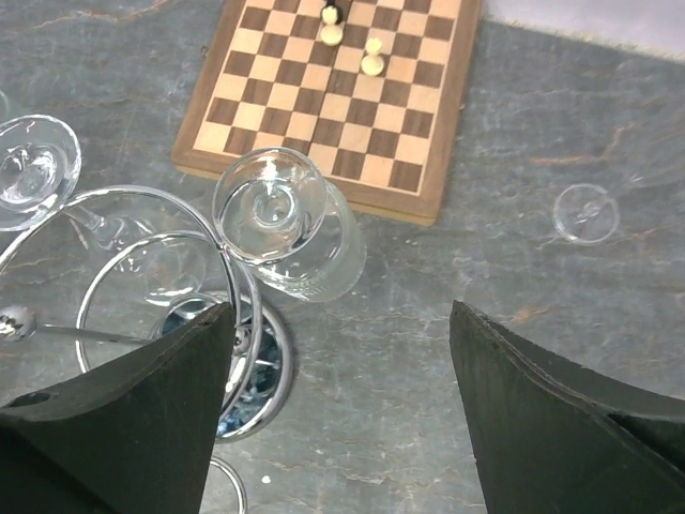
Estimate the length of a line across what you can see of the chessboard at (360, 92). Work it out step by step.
Actual size ~ 28.6 cm
Endpoints: (205, 59), (460, 114)
Apparent size = sqrt((460 - 205)**2 + (114 - 59)**2) = 261 px
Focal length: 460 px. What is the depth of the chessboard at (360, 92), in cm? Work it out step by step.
Distance = focal length * actual size / apparent size = 460 * 28.6 / 261 = 50.4 cm
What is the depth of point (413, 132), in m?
0.48
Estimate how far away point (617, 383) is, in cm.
8.4
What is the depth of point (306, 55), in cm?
50.9
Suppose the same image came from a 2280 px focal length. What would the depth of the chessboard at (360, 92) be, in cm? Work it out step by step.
Distance = focal length * actual size / apparent size = 2280 * 28.6 / 261 = 249.8 cm
